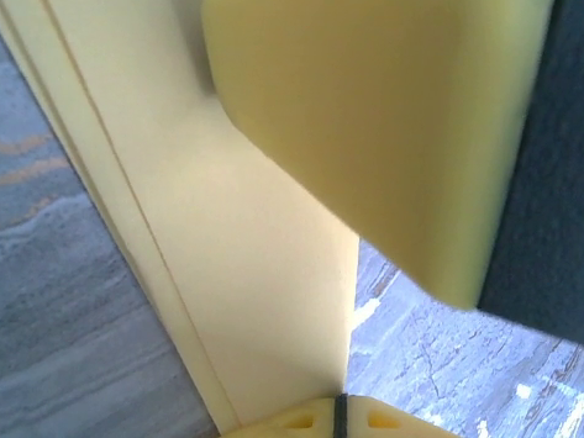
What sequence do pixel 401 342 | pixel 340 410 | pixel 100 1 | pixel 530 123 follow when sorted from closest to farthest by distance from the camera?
pixel 530 123 < pixel 100 1 < pixel 340 410 < pixel 401 342

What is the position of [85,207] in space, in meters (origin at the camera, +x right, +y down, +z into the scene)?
(-0.023, -0.001, 0.057)

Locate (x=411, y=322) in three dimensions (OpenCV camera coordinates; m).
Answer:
(0.027, 0.023, 0.105)

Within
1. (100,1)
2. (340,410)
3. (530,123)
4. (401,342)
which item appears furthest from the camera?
(401,342)

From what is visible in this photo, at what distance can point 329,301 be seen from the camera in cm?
8.5

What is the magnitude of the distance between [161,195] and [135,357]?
0.022m

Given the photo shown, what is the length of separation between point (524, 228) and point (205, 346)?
1.92 inches

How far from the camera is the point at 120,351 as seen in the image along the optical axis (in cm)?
6.3

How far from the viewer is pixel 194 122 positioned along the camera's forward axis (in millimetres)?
63

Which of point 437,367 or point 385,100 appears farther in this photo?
point 437,367

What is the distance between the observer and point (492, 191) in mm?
37

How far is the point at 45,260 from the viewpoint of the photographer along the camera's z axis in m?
0.055

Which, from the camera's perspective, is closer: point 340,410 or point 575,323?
point 575,323

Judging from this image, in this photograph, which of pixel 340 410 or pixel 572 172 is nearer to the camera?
pixel 572 172

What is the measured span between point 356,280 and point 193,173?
4.0cm

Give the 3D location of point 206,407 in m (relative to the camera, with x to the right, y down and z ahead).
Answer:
(-0.013, 0.029, 0.074)

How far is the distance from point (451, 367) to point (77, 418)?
92mm

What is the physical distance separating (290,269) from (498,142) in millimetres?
48

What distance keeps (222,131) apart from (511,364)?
0.128 meters

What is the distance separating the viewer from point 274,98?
52 millimetres

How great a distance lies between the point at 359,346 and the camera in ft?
0.311

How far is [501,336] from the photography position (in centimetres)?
13.8

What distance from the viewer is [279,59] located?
0.048m
